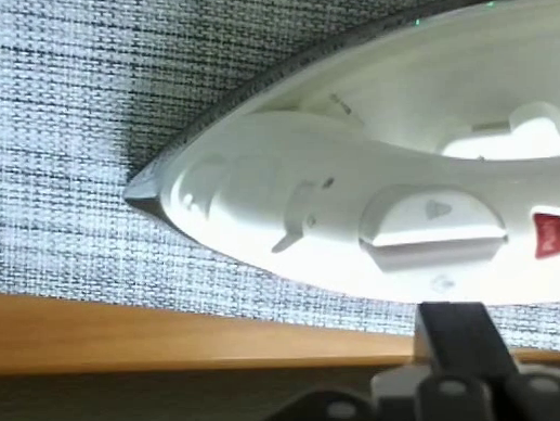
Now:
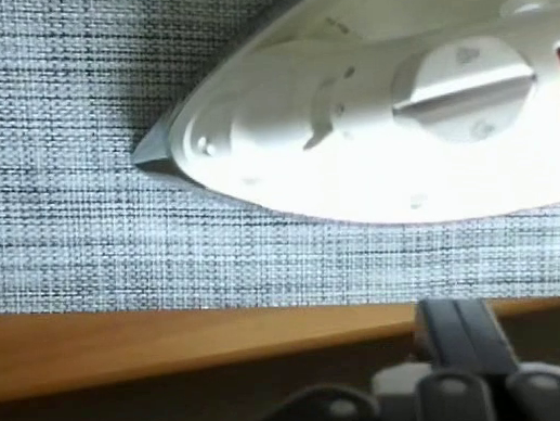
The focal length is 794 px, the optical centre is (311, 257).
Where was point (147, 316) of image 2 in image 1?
[164, 314]
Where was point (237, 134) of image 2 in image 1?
moved
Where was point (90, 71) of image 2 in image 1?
[134, 65]
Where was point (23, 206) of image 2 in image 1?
[53, 192]
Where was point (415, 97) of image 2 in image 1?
moved
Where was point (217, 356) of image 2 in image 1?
[227, 362]
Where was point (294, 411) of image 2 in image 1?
on the gripper
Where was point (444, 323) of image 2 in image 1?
on the gripper
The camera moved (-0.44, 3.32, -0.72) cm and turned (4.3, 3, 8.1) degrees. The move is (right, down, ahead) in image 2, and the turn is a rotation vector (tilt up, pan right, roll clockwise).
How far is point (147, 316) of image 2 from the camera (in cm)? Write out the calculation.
Same point in image 1: (164, 314)
Lens distortion: small
Without the rotation = (164, 314) rotated by (-4.3, -3, -8.1) degrees = (133, 399)
Shift in y = 399 − 316 = 83 px
Pixels from centre = 399 − 257 = 142 px
Depth = (focal length × move down − pixels from centre × move ahead) ÷ shift = (794 × 3.32 − 142 × (-0.72)) ÷ 83 = (2636.08 − (-102.24)) ÷ 83 = 2738.32 ÷ 83 = 33.0 cm
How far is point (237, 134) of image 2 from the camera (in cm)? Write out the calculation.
Same point in image 1: it moved, so can't triangulate
Depth by eye ≈ 23.5 cm
